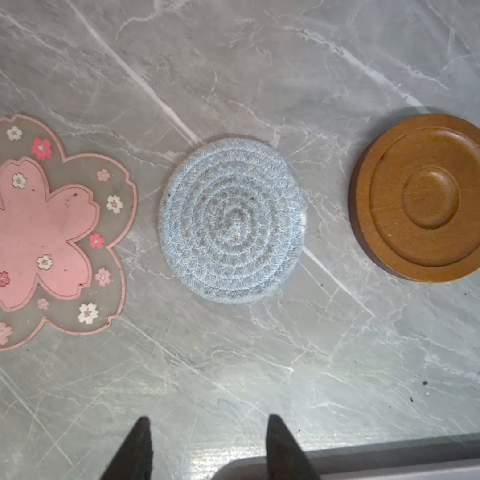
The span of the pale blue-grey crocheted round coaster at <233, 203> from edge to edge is 0.10 meters.
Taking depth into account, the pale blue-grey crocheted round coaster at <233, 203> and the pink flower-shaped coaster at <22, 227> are 0.15 meters apart.
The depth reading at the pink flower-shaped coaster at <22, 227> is 0.21 meters.
